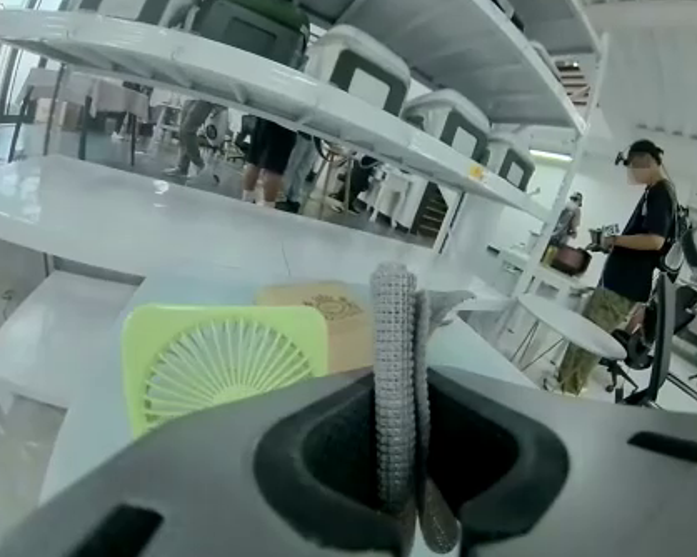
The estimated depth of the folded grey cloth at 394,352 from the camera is 8 centimetres.
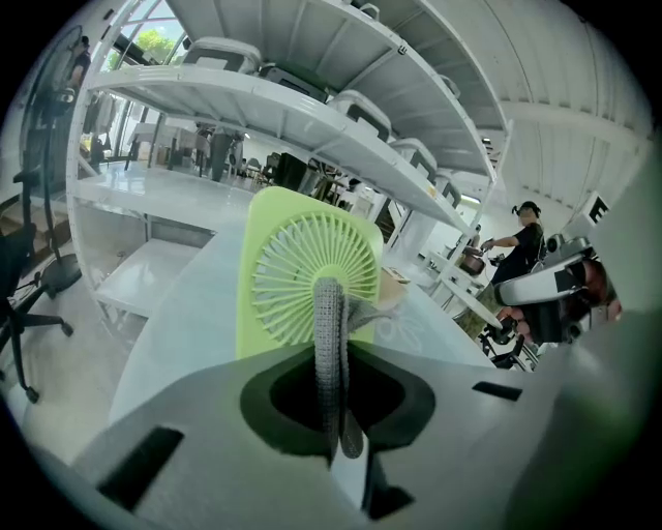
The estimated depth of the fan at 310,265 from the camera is 11 centimetres.
